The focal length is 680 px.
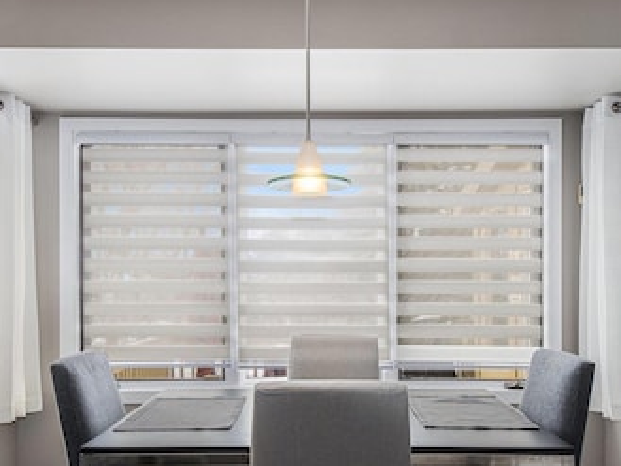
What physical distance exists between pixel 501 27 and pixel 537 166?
126cm

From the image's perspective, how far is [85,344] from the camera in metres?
3.88

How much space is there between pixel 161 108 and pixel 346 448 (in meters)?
2.59

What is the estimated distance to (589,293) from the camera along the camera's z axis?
3.67 metres

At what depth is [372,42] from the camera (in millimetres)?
2981

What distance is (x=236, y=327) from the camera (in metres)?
3.91

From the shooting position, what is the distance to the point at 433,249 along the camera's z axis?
3.97 metres

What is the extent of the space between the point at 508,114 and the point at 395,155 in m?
0.69

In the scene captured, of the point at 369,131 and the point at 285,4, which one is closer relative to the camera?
the point at 285,4

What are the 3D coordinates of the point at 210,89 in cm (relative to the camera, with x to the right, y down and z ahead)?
(-51, -72, 351)

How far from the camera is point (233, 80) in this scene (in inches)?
133

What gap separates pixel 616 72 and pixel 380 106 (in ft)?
3.88

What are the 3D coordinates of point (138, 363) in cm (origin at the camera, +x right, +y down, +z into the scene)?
(-100, 76, 387)

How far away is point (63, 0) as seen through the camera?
9.71 feet

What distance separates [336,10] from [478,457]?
1.94 m

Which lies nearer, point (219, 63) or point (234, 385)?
point (219, 63)

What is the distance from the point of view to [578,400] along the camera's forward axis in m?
2.20

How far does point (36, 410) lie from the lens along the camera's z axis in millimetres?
3535

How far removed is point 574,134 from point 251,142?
73.1 inches

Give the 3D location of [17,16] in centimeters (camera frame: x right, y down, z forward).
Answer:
(-125, -92, 294)
